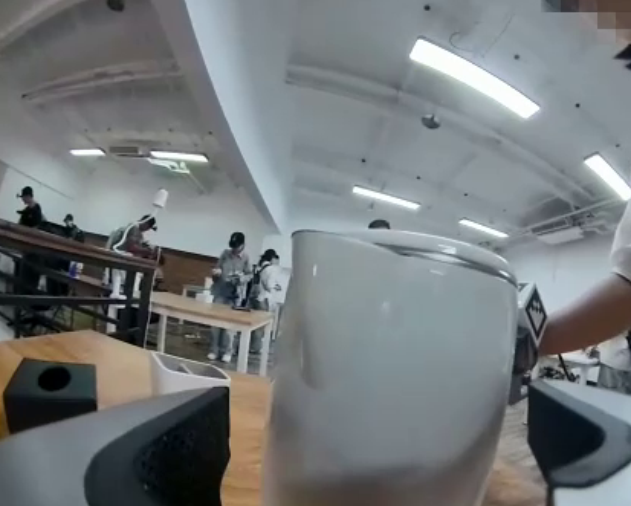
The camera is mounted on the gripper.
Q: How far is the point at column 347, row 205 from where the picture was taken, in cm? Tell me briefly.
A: It's roughly 518 cm from the lens.
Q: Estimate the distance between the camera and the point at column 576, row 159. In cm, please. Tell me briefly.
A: Close to 199 cm.
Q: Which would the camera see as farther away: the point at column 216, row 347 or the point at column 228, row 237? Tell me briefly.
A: Farther: the point at column 228, row 237
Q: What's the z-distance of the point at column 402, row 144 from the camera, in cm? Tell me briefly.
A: I'd estimate 331 cm.
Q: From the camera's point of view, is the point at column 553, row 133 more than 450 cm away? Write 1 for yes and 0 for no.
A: 0
